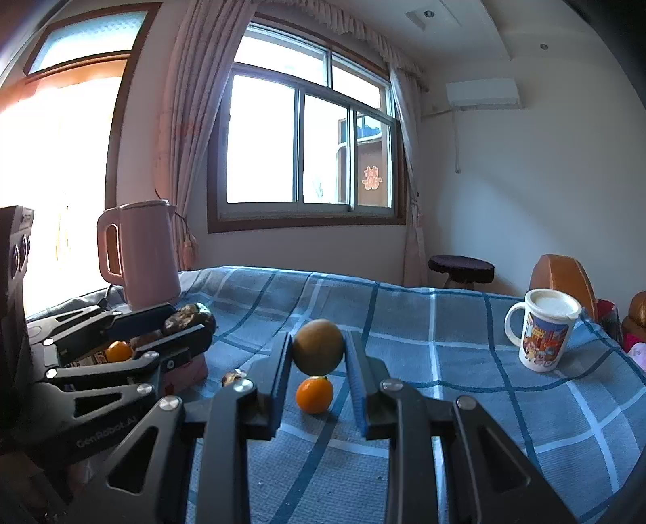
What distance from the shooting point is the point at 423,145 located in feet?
7.372

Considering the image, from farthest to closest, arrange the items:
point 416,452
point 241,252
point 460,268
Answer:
point 460,268, point 241,252, point 416,452

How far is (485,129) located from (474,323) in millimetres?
2443

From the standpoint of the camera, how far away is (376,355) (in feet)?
1.021

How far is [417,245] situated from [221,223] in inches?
73.40

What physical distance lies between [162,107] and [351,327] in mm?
1232

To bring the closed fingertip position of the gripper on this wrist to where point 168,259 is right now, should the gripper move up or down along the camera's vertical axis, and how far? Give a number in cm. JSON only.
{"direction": "up", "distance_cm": 7.1}

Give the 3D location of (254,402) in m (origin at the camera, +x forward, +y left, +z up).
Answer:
(0.073, 0.021, -0.042)

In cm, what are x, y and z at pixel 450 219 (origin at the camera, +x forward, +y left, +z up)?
(222.7, -139.1, 57.9)

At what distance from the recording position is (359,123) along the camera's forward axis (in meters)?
1.844

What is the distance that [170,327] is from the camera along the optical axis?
14.2 cm

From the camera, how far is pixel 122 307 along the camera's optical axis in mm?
423

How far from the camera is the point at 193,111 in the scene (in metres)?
0.855

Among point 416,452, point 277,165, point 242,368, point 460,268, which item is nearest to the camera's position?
point 416,452

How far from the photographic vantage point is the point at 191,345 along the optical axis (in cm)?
13.1

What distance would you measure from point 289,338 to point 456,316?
1.103 feet

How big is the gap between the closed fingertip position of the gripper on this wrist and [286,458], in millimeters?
116

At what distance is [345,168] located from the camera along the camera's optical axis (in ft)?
6.058

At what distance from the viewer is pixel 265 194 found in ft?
4.779

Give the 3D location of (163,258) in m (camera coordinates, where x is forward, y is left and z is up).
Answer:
(0.442, 0.316, 0.035)

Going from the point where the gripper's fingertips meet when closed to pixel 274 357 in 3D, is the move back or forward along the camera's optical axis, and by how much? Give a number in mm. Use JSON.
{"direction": "back", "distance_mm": 33}

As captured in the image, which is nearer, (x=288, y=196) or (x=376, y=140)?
(x=288, y=196)

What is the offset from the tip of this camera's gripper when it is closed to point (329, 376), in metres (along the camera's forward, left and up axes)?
(0.143, -0.015, -0.081)

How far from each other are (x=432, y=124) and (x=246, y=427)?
2933 mm

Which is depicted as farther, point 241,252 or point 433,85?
point 433,85

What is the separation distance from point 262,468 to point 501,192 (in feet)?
8.396

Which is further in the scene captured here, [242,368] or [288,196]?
[288,196]
